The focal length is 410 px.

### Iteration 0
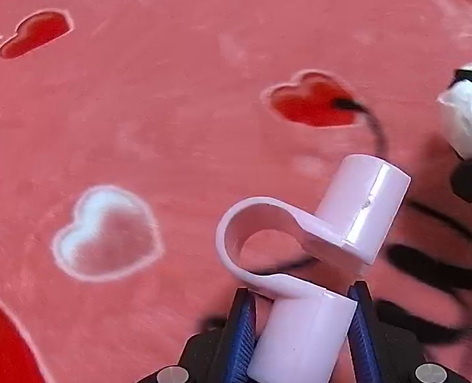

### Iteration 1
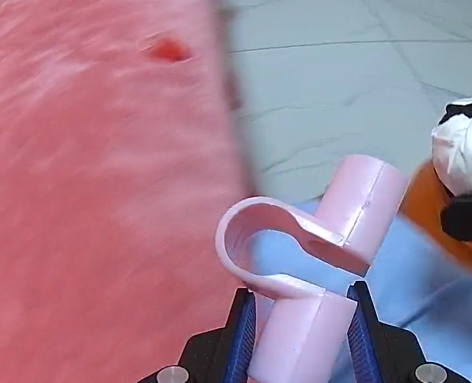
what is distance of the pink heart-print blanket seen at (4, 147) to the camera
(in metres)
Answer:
Maybe 0.293 m.
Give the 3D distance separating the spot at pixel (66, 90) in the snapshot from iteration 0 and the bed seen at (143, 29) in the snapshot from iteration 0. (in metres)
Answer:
That's roughly 0.067 m.
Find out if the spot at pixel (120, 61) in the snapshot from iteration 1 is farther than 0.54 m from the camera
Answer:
no
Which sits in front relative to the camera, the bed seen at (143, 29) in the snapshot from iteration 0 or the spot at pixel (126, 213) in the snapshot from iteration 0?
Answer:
The spot at pixel (126, 213) in the snapshot from iteration 0 sits closer.
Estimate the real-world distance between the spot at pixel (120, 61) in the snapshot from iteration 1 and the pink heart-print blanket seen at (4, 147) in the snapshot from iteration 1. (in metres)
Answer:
0.130 m
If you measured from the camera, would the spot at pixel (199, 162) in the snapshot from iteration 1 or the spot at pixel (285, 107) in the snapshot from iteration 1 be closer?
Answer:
The spot at pixel (199, 162) in the snapshot from iteration 1 sits closer.
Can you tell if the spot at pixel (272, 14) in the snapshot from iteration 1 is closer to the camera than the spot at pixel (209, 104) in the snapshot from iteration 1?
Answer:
no
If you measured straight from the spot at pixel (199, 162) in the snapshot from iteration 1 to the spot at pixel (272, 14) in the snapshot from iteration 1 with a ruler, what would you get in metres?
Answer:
I'd say 1.108 m.
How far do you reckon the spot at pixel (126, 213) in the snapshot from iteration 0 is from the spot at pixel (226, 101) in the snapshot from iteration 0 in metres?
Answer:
I'd say 0.080 m.
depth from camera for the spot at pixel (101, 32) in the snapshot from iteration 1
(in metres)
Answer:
About 0.381 m from the camera.
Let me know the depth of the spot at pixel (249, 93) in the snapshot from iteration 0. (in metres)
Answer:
About 0.217 m from the camera.
